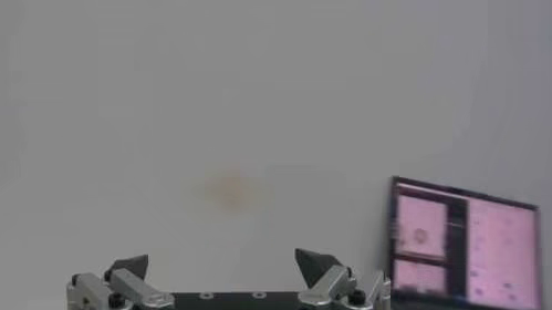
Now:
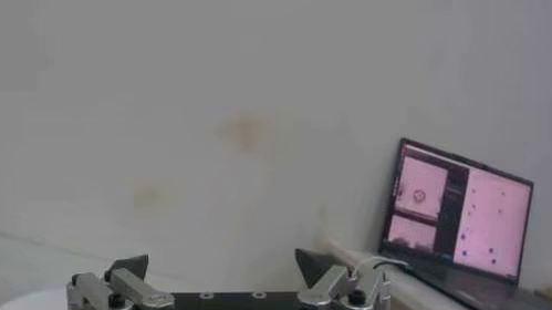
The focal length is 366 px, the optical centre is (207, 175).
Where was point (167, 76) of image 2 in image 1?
[142, 142]
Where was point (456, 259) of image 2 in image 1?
[470, 300]
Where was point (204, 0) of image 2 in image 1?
[172, 62]
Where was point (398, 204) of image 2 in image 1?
[400, 247]
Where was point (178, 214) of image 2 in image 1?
[167, 284]
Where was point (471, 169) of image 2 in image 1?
[471, 201]
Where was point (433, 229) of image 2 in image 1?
[440, 270]
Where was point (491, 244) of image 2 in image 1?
[505, 278]
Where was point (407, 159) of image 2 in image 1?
[402, 198]
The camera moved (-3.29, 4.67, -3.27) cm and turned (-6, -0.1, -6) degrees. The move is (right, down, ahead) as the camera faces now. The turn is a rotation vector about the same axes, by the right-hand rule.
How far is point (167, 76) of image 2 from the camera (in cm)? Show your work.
In image 1: (142, 142)
Lens distortion: small
With the camera's turn undone = (142, 142) rotated by (6, 0.1, 6) degrees = (148, 96)
Disparity in y = 96 - 76 = 20 px
Pixels from centre = 96 - 175 = -79 px
Depth = (focal length × move down - pixels from centre × move ahead) / disparity = (366 × 4.67 - (-79) × (-3.27)) / 20 = (1709.22 - 258.33) / 20 = 1450.89 / 20 = 72.5 cm
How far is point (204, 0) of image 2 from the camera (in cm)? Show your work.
In image 1: (172, 62)
Lens distortion: small
With the camera's turn undone = (172, 62) rotated by (6, 0.1, 6) degrees = (186, 15)
Disparity in x = 186 - 204 = -18 px
Pixels from centre = 186 - 207 = -21 px
Depth = (focal length × move right - pixels from centre × move ahead) / disparity = (366 × (-3.29) - (-21) × (-3.27)) / (-18) = (-1204.14 - 68.67) / (-18) = -1272.81 / (-18) = 70.7 cm
